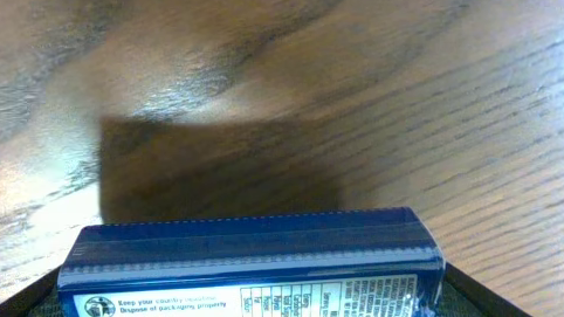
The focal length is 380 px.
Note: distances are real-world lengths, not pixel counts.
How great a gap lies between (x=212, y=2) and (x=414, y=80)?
0.158 feet

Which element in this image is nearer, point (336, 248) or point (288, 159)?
point (336, 248)

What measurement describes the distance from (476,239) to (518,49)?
55mm

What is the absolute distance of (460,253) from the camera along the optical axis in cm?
11.8

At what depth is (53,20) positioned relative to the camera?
71mm

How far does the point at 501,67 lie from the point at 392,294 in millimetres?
58

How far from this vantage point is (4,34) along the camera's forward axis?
7.1cm

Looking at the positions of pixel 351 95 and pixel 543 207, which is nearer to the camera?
pixel 351 95

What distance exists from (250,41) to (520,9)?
0.058 m

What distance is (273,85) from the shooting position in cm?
8.4

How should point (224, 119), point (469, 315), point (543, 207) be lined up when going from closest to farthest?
point (469, 315)
point (224, 119)
point (543, 207)

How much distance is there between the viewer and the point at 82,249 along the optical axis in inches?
2.67

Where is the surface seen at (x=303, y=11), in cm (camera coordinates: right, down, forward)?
(0.4, -3.0, 7.8)

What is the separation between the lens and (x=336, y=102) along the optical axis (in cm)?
8.9

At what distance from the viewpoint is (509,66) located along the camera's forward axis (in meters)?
0.090

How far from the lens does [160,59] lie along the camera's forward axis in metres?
0.078

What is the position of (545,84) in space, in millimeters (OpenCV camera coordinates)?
(62, -18, 94)

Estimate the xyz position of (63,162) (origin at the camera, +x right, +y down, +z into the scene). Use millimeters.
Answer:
(-52, 1, 86)

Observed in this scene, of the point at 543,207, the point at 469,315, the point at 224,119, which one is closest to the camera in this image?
the point at 469,315

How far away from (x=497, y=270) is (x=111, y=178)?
0.385ft

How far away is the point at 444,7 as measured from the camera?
0.267 feet

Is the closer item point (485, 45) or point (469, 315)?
point (469, 315)
